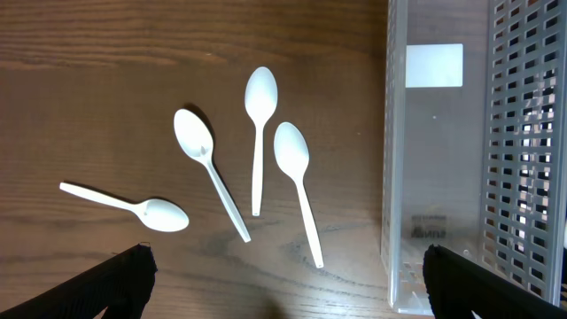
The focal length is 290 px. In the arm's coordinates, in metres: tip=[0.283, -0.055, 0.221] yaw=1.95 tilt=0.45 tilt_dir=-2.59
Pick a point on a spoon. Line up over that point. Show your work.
Spoon: pixel (290, 145)
Where the gripper would land: (301, 186)
Offset right in the picture ≈ -0.013 m
Offset up in the picture ≈ 0.046 m
Picture right, in the arm's axes = (cos(yaw), sin(yaw)) = (cos(1.95), sin(1.95)) = (-0.370, 0.929)
Picture up, in the arm's axes = (-sin(yaw), cos(yaw)) = (-0.929, -0.370)
Move = offset right · picture right + offset up · picture up = -0.013 · (-0.370, 0.929) + 0.046 · (-0.929, -0.370) = (-0.038, -0.029) m
Target = tip + move = (0.283, -0.055) + (-0.038, -0.029) = (0.245, -0.084) m
Length of the move = √((-0.038)² + (-0.029)²) = 0.048 m
Lined up to begin with (within 0.02 m)? 0.048 ≥ 0.02, so no
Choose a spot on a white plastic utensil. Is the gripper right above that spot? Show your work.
White plastic utensil: pixel (193, 136)
Where the gripper would land: (301, 186)
Offset right in the picture ≈ -0.122 m
Offset up in the picture ≈ 0.056 m
Picture right, in the arm's axes = (cos(yaw), sin(yaw)) = (cos(1.95), sin(1.95)) = (-0.370, 0.929)
Picture up, in the arm's axes = (-sin(yaw), cos(yaw)) = (-0.929, -0.370)
Move = offset right · picture right + offset up · picture up = -0.122 · (-0.370, 0.929) + 0.056 · (-0.929, -0.370) = (-0.007, -0.134) m
Target = tip + move = (0.283, -0.055) + (-0.007, -0.134) = (0.276, -0.189) m
Length of the move = √((-0.007)² + (-0.134)²) = 0.134 m
Lined up (within 0.02 m)? 0.134 ≥ 0.02, so no
